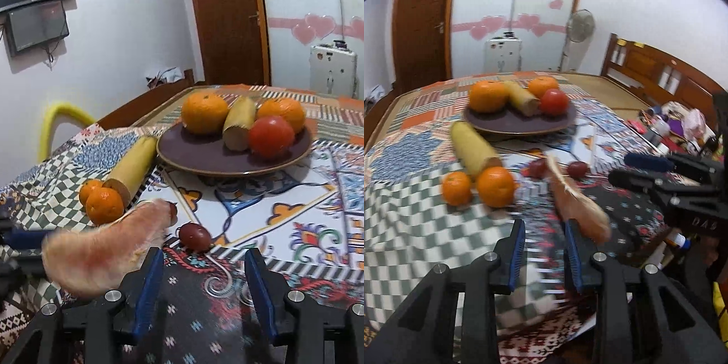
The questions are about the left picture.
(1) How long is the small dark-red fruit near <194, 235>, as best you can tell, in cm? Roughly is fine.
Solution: Roughly 3 cm.
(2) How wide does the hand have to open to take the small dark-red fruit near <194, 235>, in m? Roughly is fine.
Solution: It's about 0.02 m across.
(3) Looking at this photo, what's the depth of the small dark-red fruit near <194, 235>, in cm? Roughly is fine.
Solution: Estimated at 16 cm.
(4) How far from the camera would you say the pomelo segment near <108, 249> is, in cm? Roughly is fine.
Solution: It's roughly 14 cm from the lens.
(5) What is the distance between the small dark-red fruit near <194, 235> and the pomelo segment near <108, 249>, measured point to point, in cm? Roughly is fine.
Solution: It comes to 6 cm.
